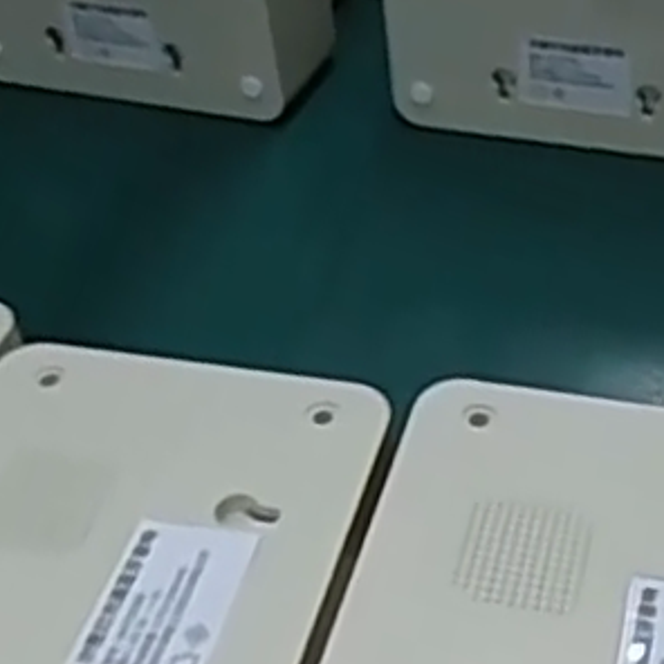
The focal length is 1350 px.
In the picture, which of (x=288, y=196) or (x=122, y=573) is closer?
(x=122, y=573)

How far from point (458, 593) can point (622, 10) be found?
235 millimetres

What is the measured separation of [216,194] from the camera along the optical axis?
49.4 centimetres

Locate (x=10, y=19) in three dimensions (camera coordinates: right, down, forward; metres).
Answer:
(-0.124, -0.121, 0.529)

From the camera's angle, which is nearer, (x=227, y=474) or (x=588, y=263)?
(x=227, y=474)

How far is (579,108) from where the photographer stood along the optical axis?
471mm

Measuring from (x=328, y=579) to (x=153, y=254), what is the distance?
0.715ft

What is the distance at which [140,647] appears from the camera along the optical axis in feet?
0.929

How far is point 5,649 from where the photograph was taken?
0.937 feet

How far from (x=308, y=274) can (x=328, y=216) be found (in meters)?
0.023

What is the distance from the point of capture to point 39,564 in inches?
11.84

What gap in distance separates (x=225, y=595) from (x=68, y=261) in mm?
232

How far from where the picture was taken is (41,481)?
1.047 feet

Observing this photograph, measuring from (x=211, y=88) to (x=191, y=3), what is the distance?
0.118 feet

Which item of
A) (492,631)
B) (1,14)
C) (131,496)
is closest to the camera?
(492,631)

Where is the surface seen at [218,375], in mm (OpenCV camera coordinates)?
(-27, 10, 337)

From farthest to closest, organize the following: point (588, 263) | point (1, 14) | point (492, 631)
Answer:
point (1, 14), point (588, 263), point (492, 631)

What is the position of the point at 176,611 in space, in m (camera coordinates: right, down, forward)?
(-0.032, 0.057, 0.288)

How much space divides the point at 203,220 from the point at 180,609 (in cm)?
22.2

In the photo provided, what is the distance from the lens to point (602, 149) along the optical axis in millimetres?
479

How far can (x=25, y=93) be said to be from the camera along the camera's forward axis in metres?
0.549

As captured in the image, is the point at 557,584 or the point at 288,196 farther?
the point at 288,196

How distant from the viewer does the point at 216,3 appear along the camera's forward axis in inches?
19.14
